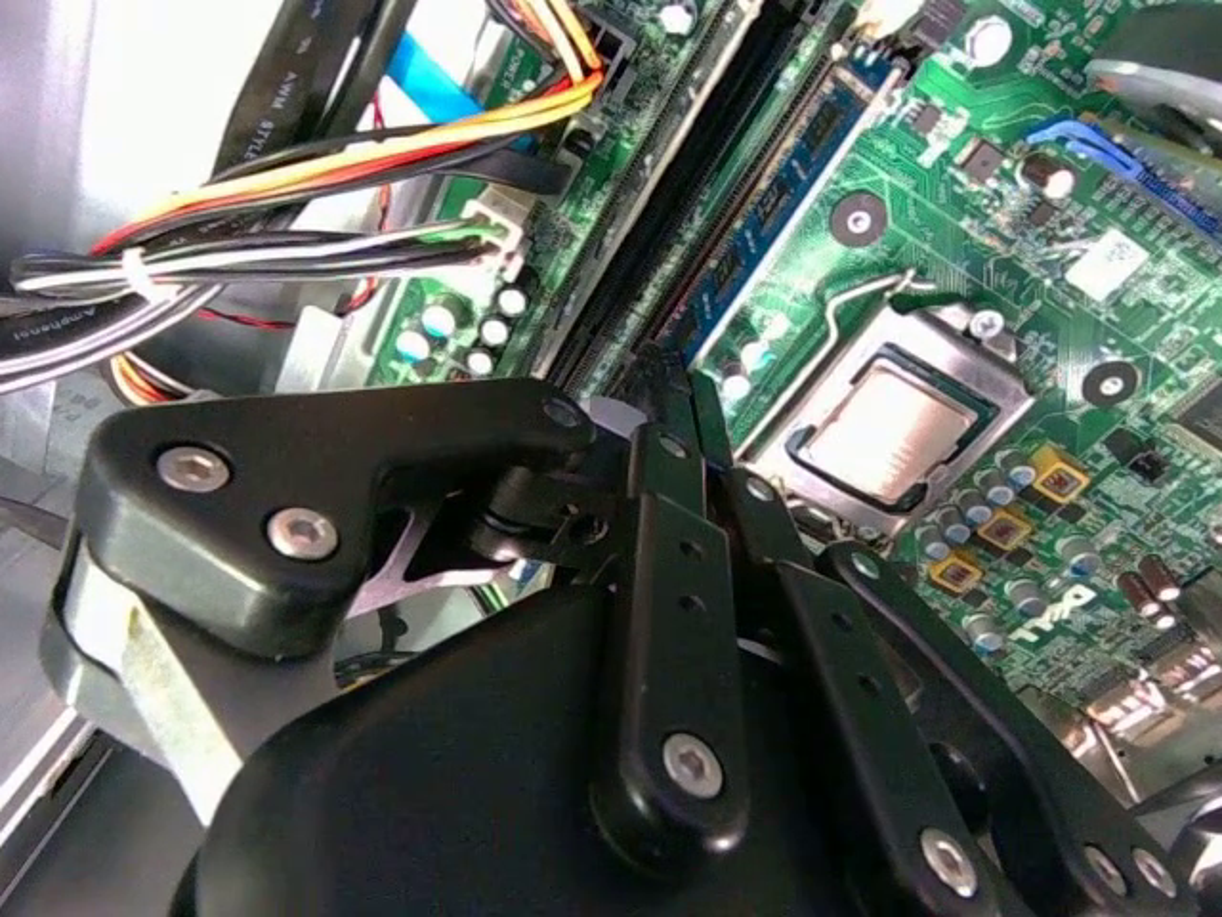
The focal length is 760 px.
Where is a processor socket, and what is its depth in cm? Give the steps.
Position in the image: (875, 430)
Edge pixels: (807, 503), (968, 337)
Size in the image = √((968 − 807)² + (503 − 337)²) = 231 px
Real size ≈ 5.6 cm
Distance from the camera = focal length × real size / size in the image = 760 × 5.6 / 231 = 18.4 cm
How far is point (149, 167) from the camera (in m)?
0.186
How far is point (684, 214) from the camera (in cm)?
16.2
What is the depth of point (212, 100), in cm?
17.6
